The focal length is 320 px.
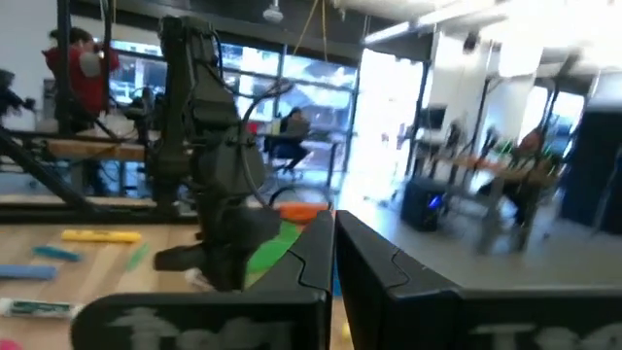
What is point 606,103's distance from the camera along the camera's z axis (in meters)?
3.756

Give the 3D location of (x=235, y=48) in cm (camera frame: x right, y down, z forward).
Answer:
(-95.6, -160.9, 410.5)

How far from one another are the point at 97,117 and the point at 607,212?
5.202 metres

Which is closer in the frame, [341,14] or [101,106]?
[101,106]

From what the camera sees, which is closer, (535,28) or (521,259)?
(521,259)

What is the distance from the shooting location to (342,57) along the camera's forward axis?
173.76 inches

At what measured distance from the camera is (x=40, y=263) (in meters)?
0.463

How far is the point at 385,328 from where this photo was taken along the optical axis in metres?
0.061

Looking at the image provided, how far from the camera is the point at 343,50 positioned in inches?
173.38

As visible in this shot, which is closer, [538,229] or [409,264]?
[409,264]

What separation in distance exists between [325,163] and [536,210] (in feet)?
8.530

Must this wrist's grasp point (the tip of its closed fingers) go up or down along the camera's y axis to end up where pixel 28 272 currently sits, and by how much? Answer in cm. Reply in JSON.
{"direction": "down", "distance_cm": 11.7}

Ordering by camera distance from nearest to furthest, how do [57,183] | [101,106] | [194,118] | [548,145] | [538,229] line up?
[194,118]
[57,183]
[101,106]
[548,145]
[538,229]

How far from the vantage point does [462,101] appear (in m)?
4.179

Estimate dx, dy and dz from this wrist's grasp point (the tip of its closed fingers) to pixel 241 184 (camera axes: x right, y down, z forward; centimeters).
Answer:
(-8.8, -0.5, 25.6)

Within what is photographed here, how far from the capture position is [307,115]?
450.0 cm

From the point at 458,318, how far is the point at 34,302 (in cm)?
47.9

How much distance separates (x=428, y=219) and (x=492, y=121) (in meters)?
1.594

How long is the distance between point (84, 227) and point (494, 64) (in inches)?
181.82

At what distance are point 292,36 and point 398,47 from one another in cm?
150.4

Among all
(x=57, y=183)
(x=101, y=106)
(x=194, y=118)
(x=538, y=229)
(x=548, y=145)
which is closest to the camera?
(x=194, y=118)

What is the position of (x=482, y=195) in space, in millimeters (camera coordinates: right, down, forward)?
(1733, 238, 3152)

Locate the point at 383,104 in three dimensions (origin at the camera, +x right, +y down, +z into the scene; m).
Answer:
(1.065, -0.971, 4.556)

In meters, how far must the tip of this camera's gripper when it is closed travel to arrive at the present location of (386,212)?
4.072

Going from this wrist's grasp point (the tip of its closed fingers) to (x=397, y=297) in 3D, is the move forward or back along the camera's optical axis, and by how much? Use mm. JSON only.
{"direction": "back", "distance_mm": 53}

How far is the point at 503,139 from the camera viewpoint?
11.437 feet

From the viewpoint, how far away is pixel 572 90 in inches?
148.90
